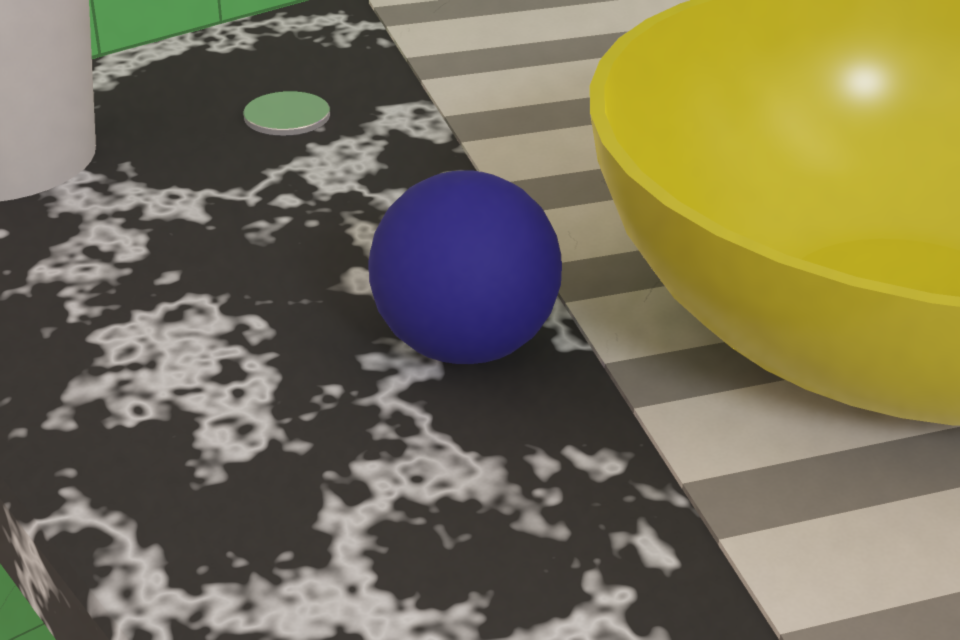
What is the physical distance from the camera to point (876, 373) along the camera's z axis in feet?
0.830

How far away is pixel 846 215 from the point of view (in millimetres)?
349

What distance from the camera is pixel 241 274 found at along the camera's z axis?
338 millimetres

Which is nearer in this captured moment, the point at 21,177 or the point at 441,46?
the point at 21,177

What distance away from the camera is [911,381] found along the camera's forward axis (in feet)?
0.824

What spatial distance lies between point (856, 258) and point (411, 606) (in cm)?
14.3

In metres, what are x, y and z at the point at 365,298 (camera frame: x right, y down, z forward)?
(-0.026, -0.005, 0.330)

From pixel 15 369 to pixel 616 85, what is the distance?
13.9 centimetres

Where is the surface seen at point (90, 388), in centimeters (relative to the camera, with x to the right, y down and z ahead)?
(-8.0, 1.4, 30.1)

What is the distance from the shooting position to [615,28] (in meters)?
0.453

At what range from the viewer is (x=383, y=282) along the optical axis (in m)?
0.292

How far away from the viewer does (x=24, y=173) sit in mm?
363

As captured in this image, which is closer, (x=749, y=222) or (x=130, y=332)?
(x=130, y=332)

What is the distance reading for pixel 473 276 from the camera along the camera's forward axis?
0.284 meters

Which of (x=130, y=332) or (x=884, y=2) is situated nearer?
(x=130, y=332)

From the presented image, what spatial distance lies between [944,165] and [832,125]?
1.11 inches

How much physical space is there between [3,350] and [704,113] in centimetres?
16.6
